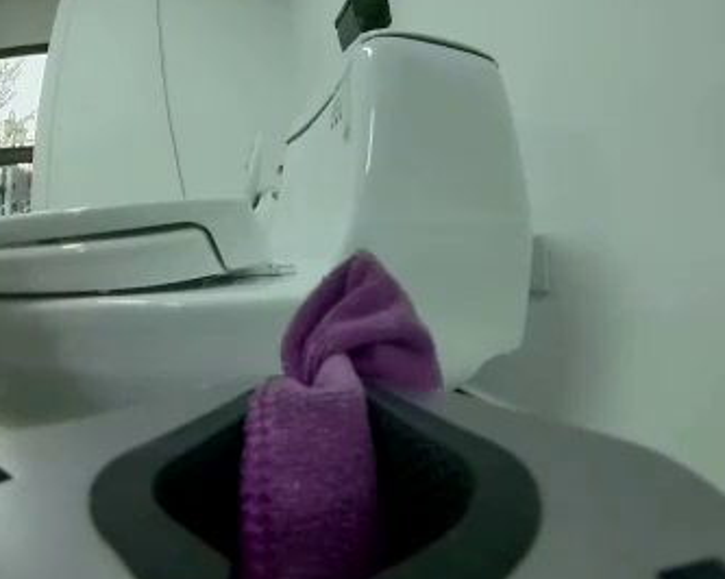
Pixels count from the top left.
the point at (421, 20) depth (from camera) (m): 0.609
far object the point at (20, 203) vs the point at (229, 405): point at (20, 203)
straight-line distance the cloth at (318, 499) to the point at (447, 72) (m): 0.322
